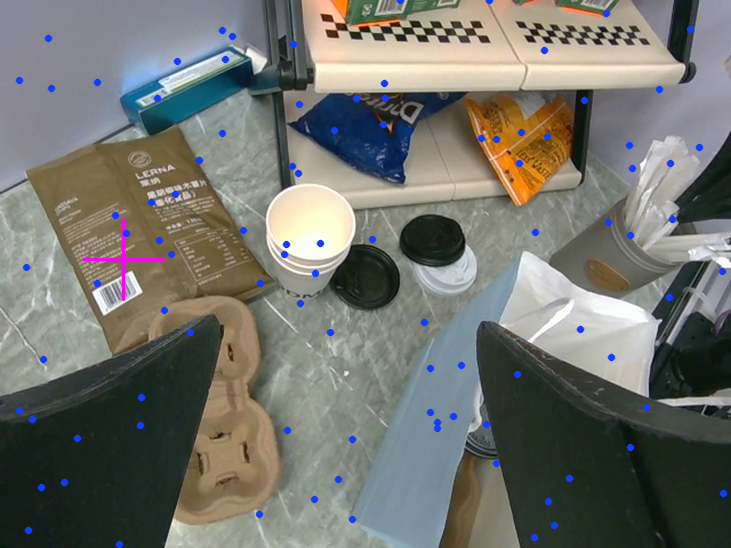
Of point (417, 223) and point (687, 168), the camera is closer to point (687, 168).
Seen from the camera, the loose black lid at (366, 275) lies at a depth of 0.58 m.
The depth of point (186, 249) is 0.52 m.
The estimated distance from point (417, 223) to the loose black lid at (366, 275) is 0.11 m.
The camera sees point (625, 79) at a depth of 0.52 m.
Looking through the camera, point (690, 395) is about 0.60 m away.
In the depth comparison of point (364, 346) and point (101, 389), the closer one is point (101, 389).
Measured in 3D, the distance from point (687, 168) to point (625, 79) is 0.13 m.
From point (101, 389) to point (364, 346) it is 0.48 m.
